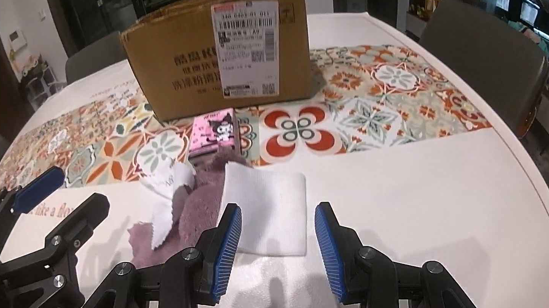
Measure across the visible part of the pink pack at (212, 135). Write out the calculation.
Actual size: about 5.4 cm
Endpoints: (190, 142), (238, 129)
Size in the image = sqrt((238 - 190)^2 + (142 - 129)^2) = 50 px
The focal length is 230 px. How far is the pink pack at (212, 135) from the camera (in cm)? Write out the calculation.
Distance = focal length * actual size / size in the image = 230 * 5.4 / 50 = 24.8 cm
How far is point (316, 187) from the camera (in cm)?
21.2
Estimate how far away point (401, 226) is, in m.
0.170
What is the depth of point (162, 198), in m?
0.222
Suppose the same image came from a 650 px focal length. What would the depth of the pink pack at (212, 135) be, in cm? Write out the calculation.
Distance = focal length * actual size / size in the image = 650 * 5.4 / 50 = 70.2 cm
